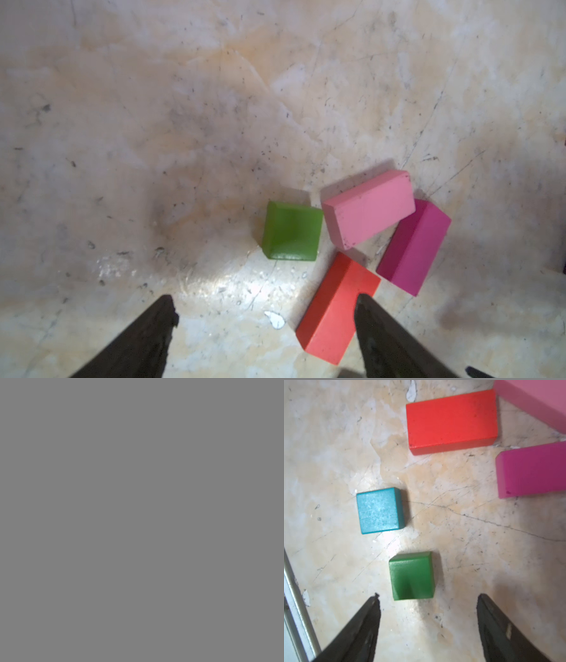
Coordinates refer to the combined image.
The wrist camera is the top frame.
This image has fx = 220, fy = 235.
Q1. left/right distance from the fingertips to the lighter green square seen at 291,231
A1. Right 17 mm

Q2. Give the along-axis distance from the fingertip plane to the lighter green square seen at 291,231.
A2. Roughly 35 mm

